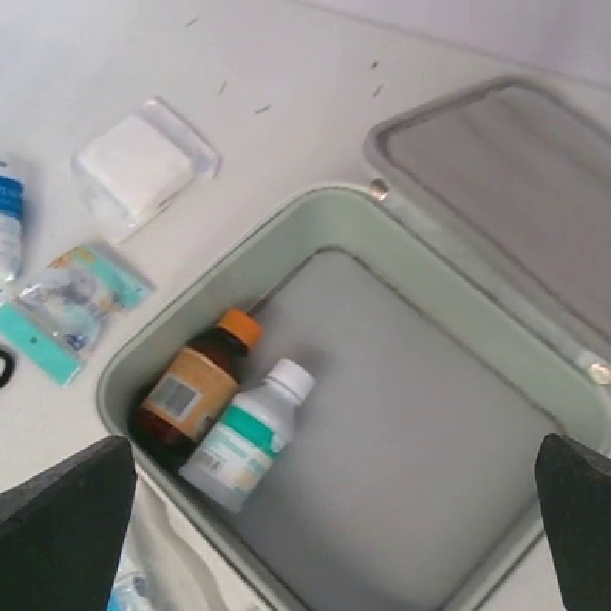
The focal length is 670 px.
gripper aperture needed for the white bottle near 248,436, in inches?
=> It's about 1.6 inches across.
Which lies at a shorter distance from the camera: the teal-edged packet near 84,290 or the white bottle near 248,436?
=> It's the white bottle.
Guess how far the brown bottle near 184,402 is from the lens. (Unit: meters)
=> The depth is 0.417 meters.
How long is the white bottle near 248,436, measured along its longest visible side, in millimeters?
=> 99 millimeters.
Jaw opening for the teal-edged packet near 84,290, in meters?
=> I'd put it at 0.063 meters.
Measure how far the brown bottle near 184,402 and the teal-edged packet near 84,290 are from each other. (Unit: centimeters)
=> Close to 13.6 centimeters.
